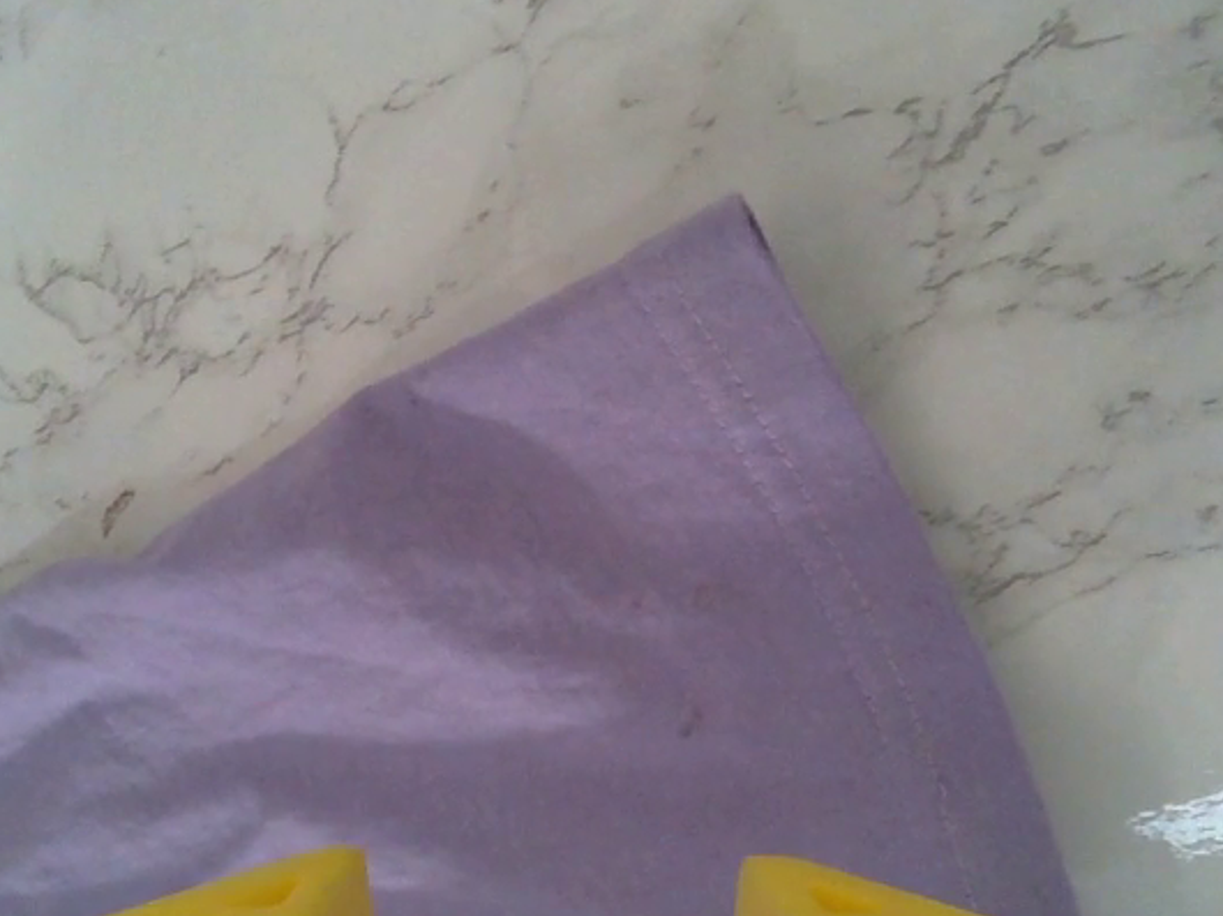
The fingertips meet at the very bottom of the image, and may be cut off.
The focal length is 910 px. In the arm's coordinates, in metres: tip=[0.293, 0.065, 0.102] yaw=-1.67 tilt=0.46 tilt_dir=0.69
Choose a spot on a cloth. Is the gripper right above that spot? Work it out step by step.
Cloth: pixel (582, 621)
Going straight down, the gripper lands at: (708, 684)
Offset right in the image ≈ -0.025 m
Offset up in the image ≈ 0.011 m
Image right, in the arm's axes = (cos(yaw), sin(yaw)) = (cos(-1.67), sin(-1.67)) = (-0.099, -0.995)
Image up, in the arm's axes = (-sin(yaw), cos(yaw)) = (0.995, -0.099)
Move = offset right × image right + offset up × image up = -0.025 × (-0.099, -0.995) + 0.011 × (0.995, -0.099) = (0.013, 0.024) m
Goal = tip + move = (0.293, 0.065) + (0.013, 0.024) = (0.306, 0.089) m
Distance to move = √(0.013² + 0.024²) = 0.027 m
Lined up (within 0.02 m)? 0.027 ≥ 0.02, so no
